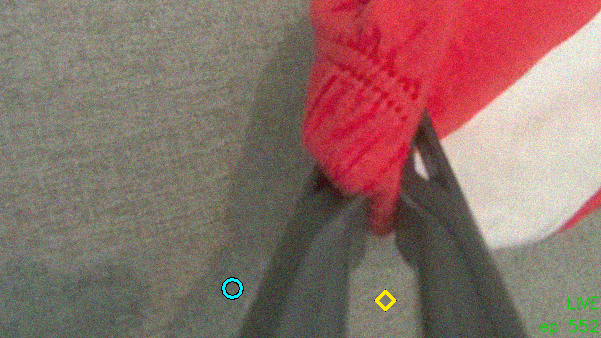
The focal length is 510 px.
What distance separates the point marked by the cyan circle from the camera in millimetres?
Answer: 140 mm
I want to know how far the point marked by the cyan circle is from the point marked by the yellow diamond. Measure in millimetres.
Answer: 46 mm
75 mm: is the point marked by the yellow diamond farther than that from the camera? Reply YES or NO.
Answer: YES
